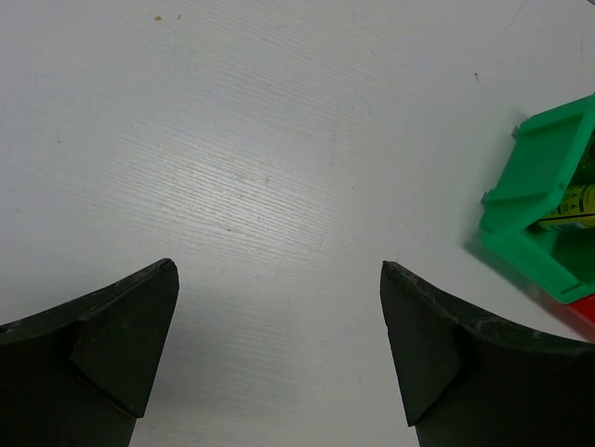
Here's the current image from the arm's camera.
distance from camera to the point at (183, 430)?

27.1 cm from the camera.

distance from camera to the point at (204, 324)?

28.1 cm from the camera.

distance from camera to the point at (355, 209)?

32.9 cm from the camera.

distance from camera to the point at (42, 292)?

24.9 cm from the camera.

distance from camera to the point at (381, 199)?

33.7 cm from the camera.

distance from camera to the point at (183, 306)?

27.7 cm from the camera.

